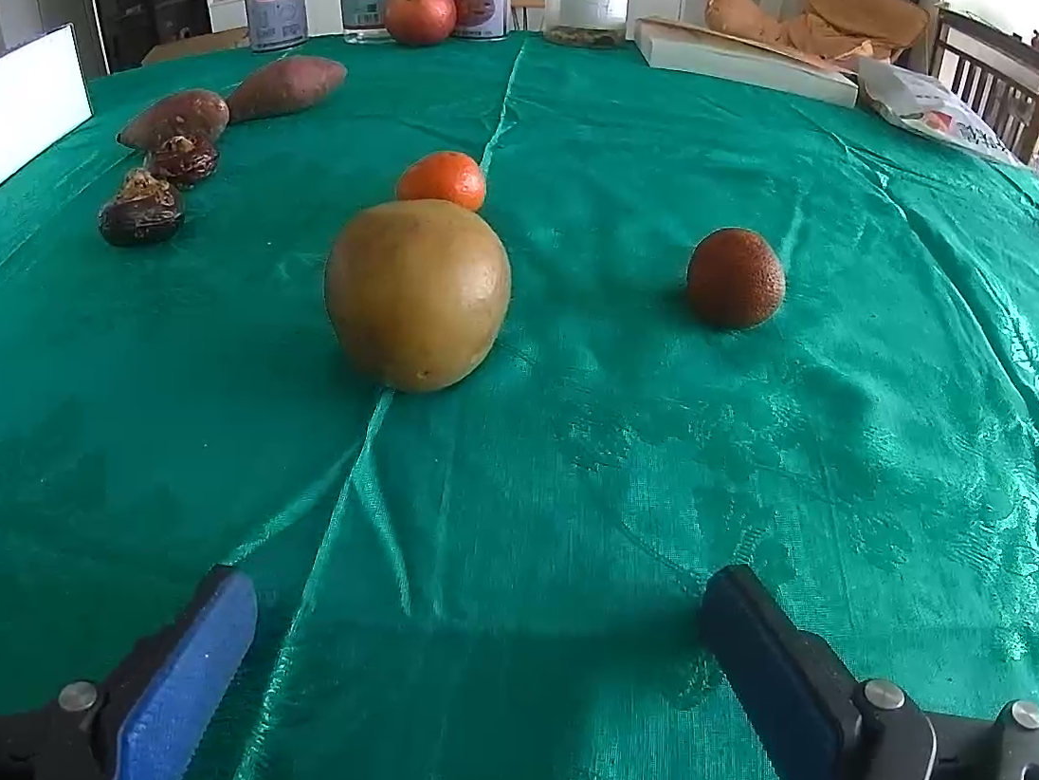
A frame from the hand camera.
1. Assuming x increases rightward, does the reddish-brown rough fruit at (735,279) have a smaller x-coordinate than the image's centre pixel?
No
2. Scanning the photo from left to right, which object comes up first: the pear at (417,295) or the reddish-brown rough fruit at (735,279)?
The pear
